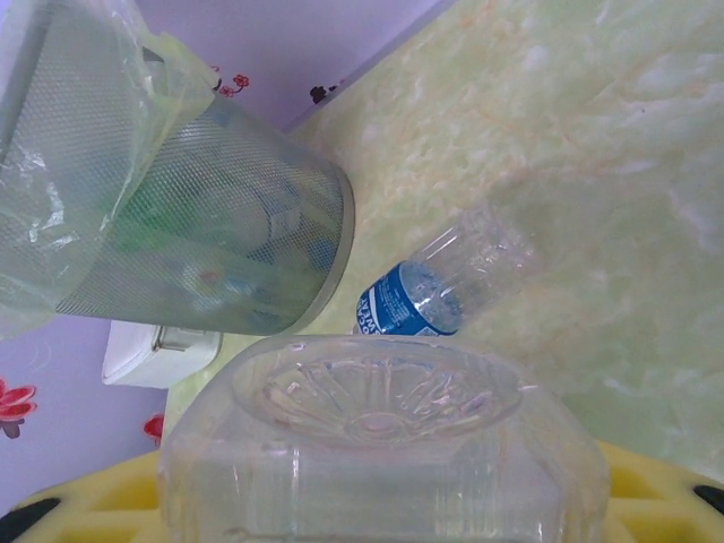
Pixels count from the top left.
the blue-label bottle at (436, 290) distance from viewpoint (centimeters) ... 28.0
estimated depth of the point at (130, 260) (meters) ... 0.318
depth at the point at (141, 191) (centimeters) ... 30.0
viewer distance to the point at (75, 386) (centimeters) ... 67.0
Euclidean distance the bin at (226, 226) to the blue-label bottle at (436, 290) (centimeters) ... 17.7
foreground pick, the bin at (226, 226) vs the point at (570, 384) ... point at (570, 384)
